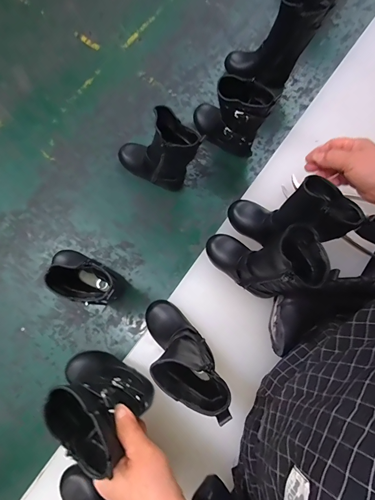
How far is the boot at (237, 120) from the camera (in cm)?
57.1
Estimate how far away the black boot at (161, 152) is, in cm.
54.7
